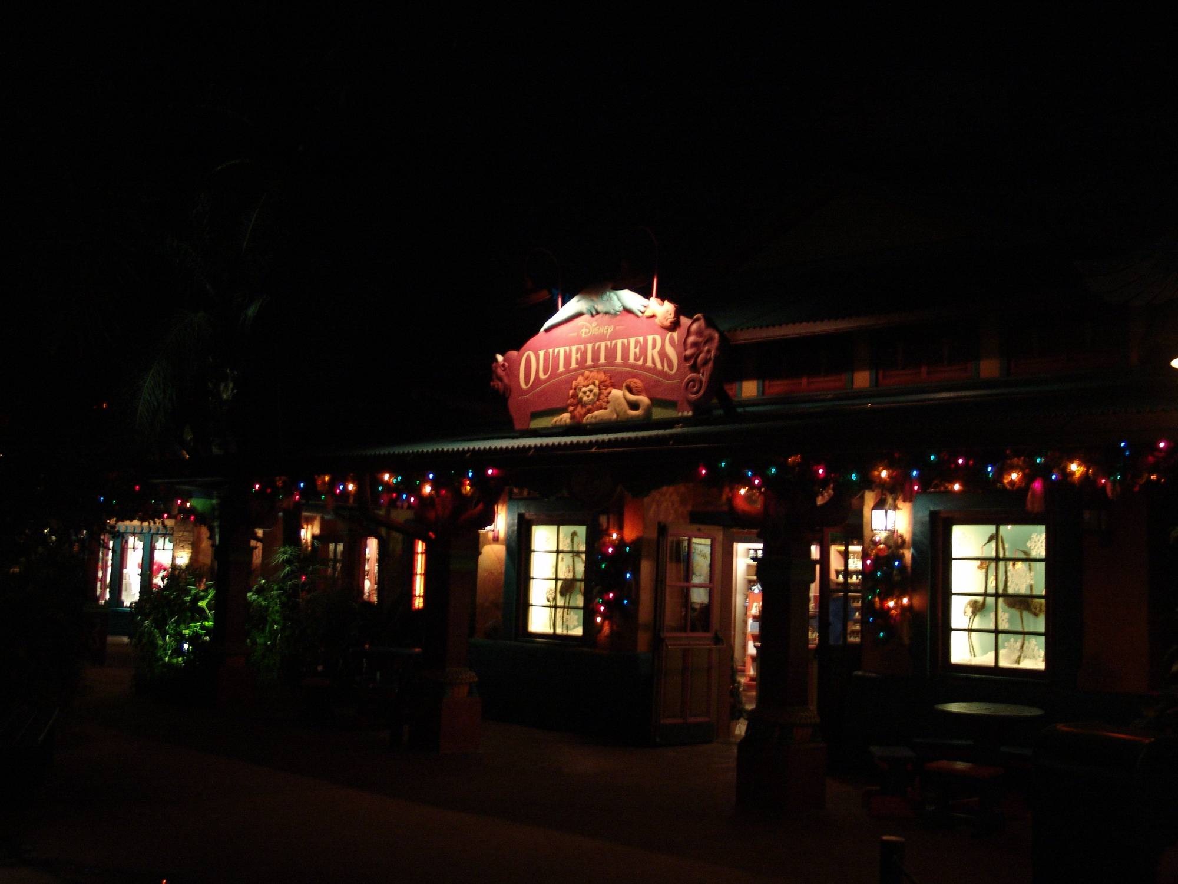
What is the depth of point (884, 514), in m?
10.750
